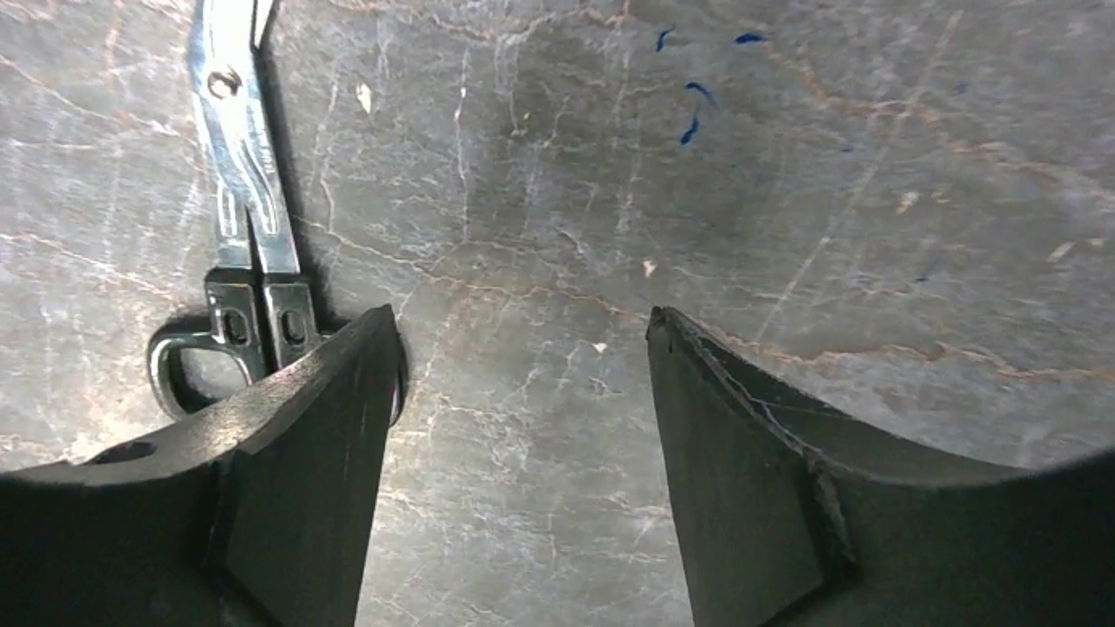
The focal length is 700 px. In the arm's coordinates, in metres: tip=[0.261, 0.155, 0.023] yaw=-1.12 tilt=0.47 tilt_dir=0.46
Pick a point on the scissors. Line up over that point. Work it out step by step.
Scissors: pixel (258, 324)
Where the gripper would land: (521, 288)
Offset right in the image ≈ -0.063 m
Offset up in the image ≈ -0.008 m
Image right, in the arm's axes = (cos(yaw), sin(yaw)) = (cos(-1.12), sin(-1.12)) = (0.436, -0.900)
Image up, in the arm's axes = (-sin(yaw), cos(yaw)) = (0.900, 0.436)
Move = offset right · image right + offset up · image up = -0.063 · (0.436, -0.900) + (-0.008) · (0.900, 0.436) = (-0.035, 0.053) m
New position = tip + move = (0.261, 0.155) + (-0.035, 0.053) = (0.226, 0.208) m
Distance to move = √((-0.035)² + 0.053²) = 0.064 m
Lined up to begin with (within 0.02 m)? 0.064 ≥ 0.02, so no
